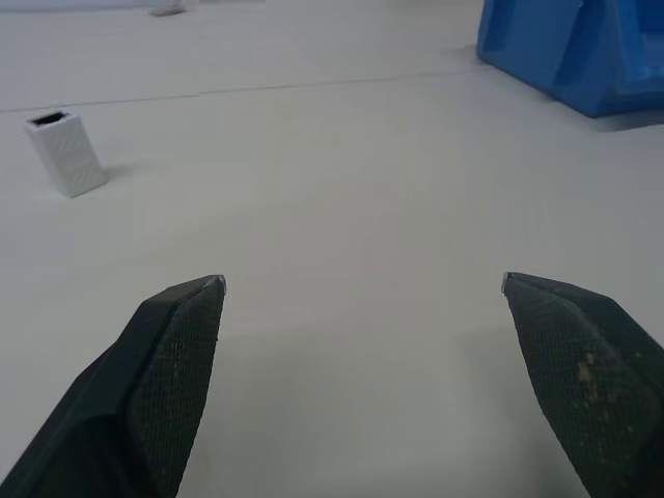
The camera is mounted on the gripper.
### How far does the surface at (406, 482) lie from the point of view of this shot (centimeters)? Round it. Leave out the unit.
9

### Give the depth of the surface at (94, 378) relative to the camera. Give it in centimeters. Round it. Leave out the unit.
6

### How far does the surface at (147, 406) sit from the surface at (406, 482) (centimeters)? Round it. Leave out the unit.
6

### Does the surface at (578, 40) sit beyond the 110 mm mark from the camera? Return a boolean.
true

